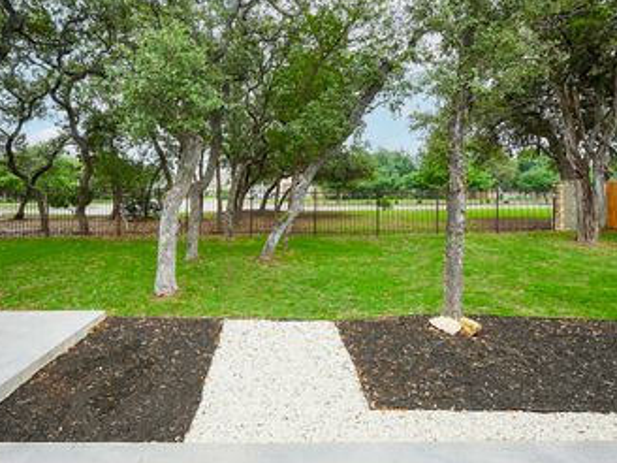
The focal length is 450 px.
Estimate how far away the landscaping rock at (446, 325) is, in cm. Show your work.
Edges: (429, 318), (460, 330)
Actual span ≈ 40.5 cm
Apparent span = √((460 - 429)² + (330 - 318)²) = 33 px
Depth = focal length × actual span / apparent span = 450 × 40.5 / 33 = 552.3 cm
